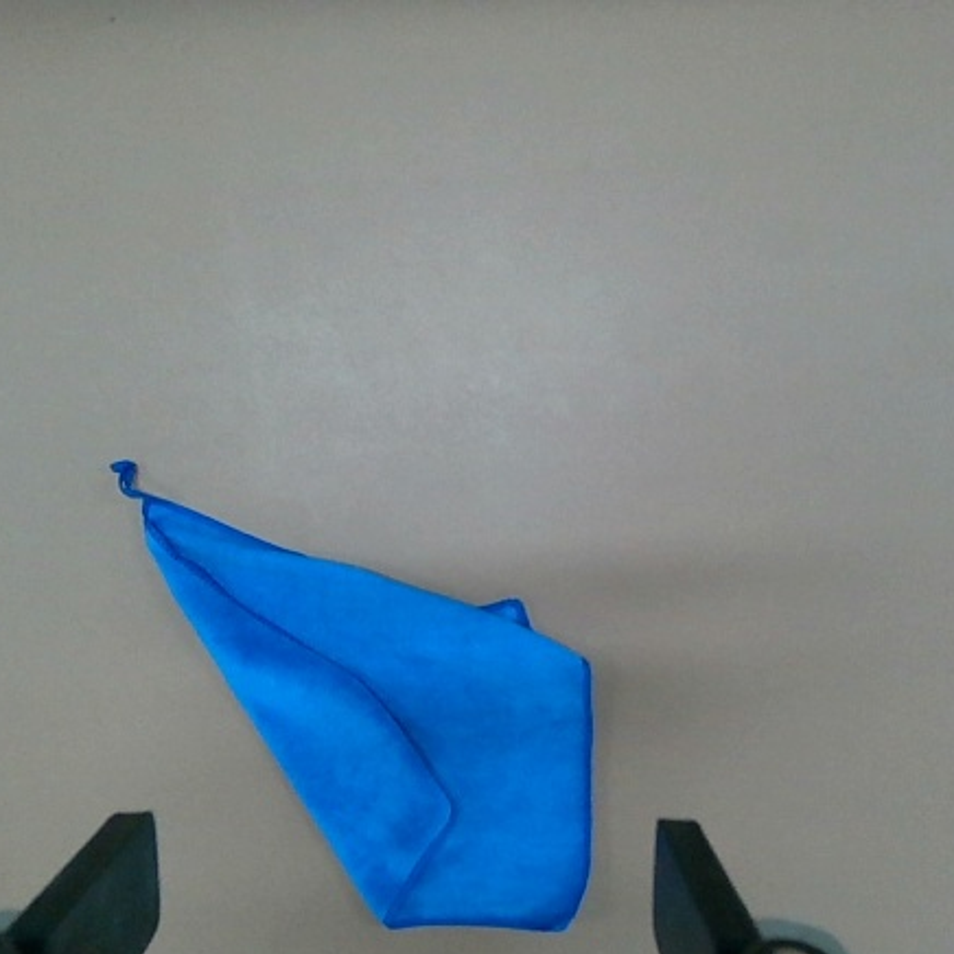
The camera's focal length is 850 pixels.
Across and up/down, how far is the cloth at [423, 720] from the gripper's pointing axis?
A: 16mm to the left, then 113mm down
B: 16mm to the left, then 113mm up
A
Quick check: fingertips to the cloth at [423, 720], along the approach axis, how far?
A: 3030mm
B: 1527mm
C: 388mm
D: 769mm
C
